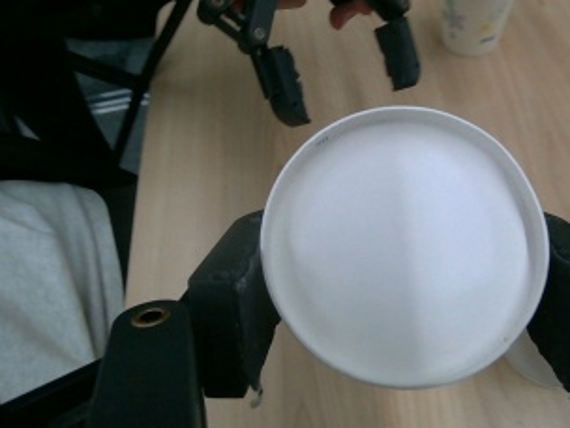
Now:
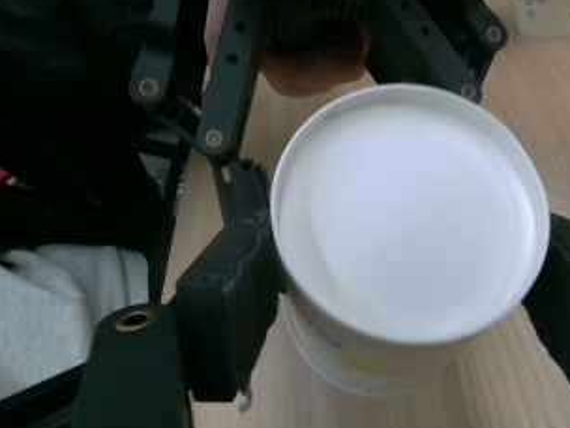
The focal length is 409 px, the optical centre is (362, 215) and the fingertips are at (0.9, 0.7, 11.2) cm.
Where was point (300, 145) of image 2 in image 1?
[288, 174]
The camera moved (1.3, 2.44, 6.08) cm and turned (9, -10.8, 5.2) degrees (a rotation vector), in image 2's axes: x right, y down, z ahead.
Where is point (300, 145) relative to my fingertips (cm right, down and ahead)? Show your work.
Match in image 1: (288, 174)
Lens distortion: small
With the camera's turn undone = (288, 174) rotated by (-9, 10.8, -5.2) degrees = (366, 242)
Disparity in y = 242 - 145 = 97 px
Pixels from centre = 242 - 215 = 27 px
Depth = (focal length * move down - pixels from centre * move ahead) / disparity = (409 * 2.44 - 27 * 6.08) / 97 = (997.96 - 164.16) / 97 = 833.8 / 97 = 8.6 cm
Right of the camera = (x - centre x) * depth / focal length = (300 - 362) * 8.6 / 409 = -1.3 cm
Down from the camera = (y - centre y) * depth / focal length = (145 - 215) * 8.6 / 409 = -1.5 cm
From the fingertips = (right, down, depth) - fingertips = (-1.3, -1.5, 8.6) - (0.9, 0.7, 11.2) = (-2.2, -2.2, -2.6) cm
Between the fingers? no
